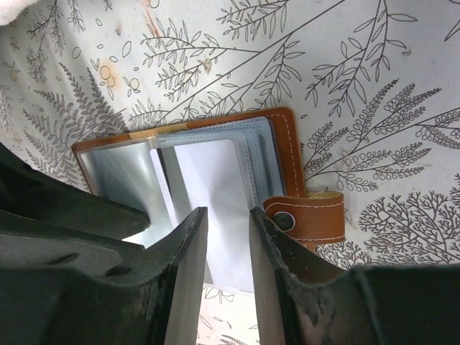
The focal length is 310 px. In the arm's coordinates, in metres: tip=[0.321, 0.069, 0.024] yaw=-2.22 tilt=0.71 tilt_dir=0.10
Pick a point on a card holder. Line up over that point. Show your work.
Card holder: pixel (307, 213)
Going straight down, the gripper lands at: (239, 204)
Error right in the image ≈ 0.037 m
Error up in the image ≈ 0.006 m (as if seen from straight overhead; perspective puts the point's pixel below the landing spot)
Image right, in the arm's axes = (cos(yaw), sin(yaw)) = (cos(-2.22), sin(-2.22)) = (-0.605, -0.797)
Image up, in the arm's axes = (-sin(yaw), cos(yaw)) = (0.797, -0.605)
Move = error right · image right + error up · image up = 0.037 · (-0.605, -0.797) + 0.006 · (0.797, -0.605) = (-0.018, -0.033) m
New position = tip + move = (0.321, 0.069) + (-0.018, -0.033) = (0.303, 0.036) m
Length of the move = √((-0.018)² + (-0.033)²) = 0.038 m
Already lined up (within 0.02 m)? 0.038 ≥ 0.02, so no
